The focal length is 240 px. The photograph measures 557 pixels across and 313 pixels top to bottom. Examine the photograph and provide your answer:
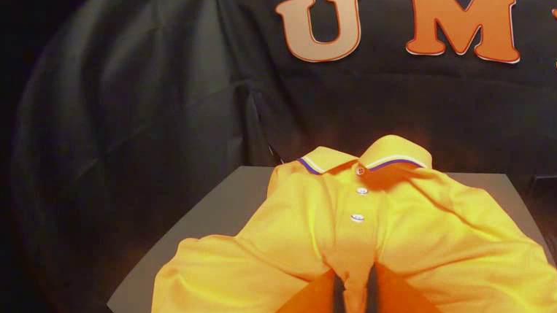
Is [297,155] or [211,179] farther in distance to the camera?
[297,155]

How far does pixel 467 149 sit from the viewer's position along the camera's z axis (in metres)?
0.612

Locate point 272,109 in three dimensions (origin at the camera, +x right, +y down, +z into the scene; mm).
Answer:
(-31, -214, 940)

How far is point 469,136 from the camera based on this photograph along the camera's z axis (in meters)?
0.587

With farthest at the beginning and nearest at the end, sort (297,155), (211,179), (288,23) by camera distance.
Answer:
1. (297,155)
2. (211,179)
3. (288,23)

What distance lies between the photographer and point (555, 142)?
1.218ft

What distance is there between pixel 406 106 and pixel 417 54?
0.208 metres

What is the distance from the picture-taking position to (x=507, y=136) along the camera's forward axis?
499mm

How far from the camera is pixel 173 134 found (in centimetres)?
75.1

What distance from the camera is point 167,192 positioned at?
2.487 feet

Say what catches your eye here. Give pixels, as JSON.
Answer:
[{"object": "shirt", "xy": [357, 234]}]

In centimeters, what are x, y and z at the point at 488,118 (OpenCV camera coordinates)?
(65.0, -16.3, 52.2)

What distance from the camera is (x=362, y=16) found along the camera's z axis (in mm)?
585

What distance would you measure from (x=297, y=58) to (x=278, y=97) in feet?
0.648

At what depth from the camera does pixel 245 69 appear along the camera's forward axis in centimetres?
87.2

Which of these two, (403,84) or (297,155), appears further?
(297,155)

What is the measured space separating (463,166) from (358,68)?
0.553 metres

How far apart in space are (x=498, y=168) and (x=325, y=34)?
82.7cm
